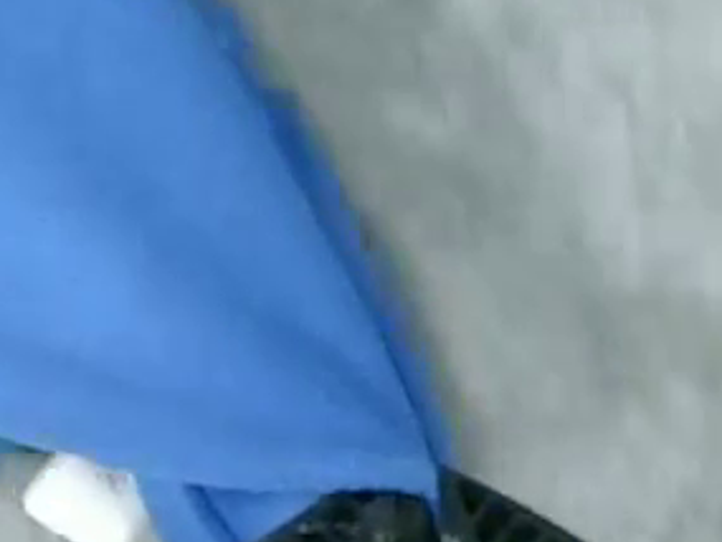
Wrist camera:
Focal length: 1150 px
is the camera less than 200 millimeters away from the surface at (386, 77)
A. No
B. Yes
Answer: B
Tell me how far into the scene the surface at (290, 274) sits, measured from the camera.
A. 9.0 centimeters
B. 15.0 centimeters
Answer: B
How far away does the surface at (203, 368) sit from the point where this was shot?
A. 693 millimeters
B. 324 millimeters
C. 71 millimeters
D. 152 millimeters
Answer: D
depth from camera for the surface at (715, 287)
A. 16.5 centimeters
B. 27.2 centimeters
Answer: A
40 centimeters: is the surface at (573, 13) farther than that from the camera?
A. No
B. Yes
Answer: A
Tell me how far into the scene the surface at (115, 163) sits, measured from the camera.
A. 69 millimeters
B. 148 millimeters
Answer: B
